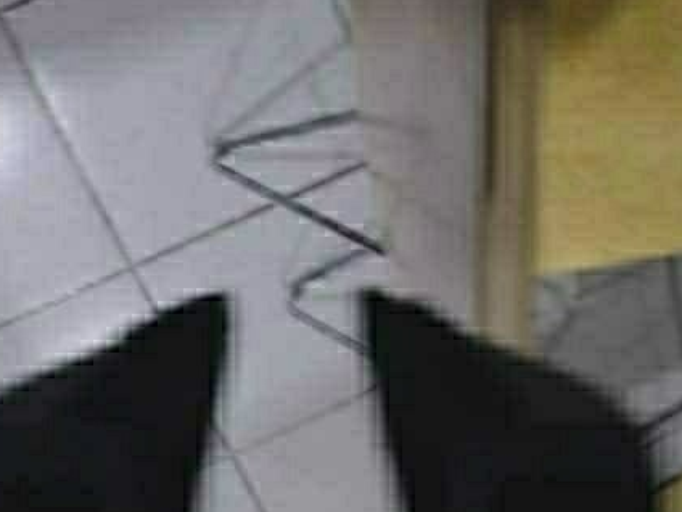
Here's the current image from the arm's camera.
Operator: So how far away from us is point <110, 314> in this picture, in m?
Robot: 1.074
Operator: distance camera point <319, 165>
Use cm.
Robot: 104.8
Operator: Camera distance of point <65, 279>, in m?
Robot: 1.036
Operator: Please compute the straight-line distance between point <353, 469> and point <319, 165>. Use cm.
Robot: 39.7
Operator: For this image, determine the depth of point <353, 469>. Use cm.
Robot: 125.1
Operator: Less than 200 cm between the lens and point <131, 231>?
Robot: yes
